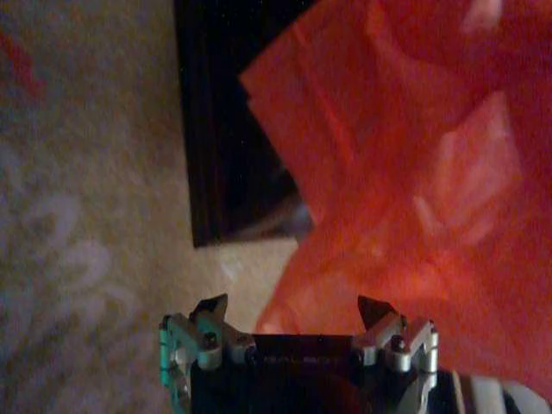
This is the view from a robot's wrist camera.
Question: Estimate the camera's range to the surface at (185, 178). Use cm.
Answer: 50.7 centimeters

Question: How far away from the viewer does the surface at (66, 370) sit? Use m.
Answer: 0.324 meters

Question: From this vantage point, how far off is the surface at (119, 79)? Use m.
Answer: 0.432 meters

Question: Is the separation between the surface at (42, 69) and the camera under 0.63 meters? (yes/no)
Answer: yes

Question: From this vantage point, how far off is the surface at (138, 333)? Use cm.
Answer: 39.6 centimeters

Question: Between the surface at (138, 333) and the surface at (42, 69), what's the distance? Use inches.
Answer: 11.2 inches

